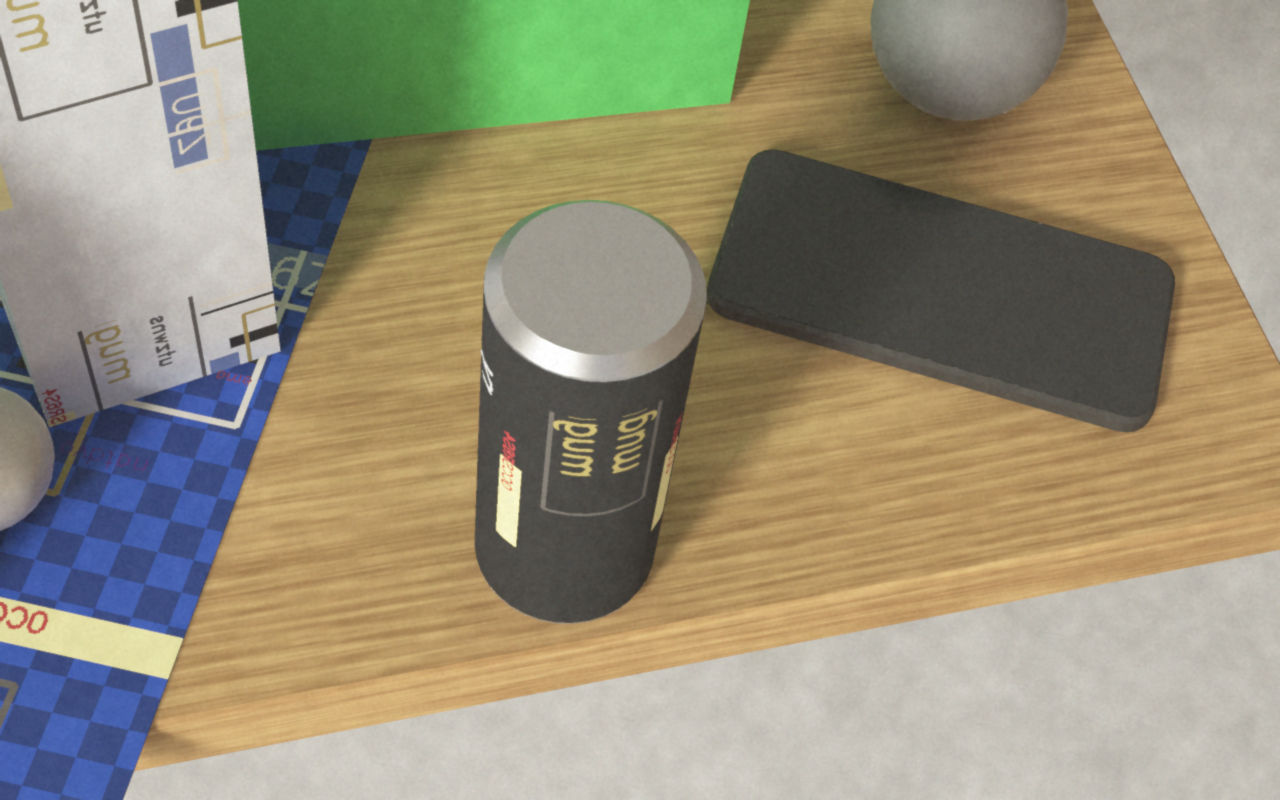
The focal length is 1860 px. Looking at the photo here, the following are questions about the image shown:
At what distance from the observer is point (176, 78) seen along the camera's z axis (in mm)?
462

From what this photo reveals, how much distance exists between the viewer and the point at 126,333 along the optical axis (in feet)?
1.75

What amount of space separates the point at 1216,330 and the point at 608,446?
0.856ft

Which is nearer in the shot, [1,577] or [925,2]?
[1,577]

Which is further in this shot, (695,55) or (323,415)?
(695,55)

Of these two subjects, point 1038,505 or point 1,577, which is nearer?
point 1,577

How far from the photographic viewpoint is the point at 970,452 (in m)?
0.58

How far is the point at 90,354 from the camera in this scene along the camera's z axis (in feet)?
1.75

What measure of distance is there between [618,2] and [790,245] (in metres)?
0.10

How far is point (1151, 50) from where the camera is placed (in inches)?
75.72

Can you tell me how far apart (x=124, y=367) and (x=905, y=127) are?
0.922 feet

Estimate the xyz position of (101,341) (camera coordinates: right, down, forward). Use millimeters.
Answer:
(-154, -17, 532)

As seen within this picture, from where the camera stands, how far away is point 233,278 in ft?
1.76

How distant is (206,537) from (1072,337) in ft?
0.91

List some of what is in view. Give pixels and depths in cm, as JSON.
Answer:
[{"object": "can", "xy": [581, 404], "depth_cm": 43.4}]

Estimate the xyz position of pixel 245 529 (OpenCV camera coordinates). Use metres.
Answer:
(-0.115, 0.038, 0.542)

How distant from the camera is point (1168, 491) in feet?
1.90

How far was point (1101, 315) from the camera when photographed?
1.983ft
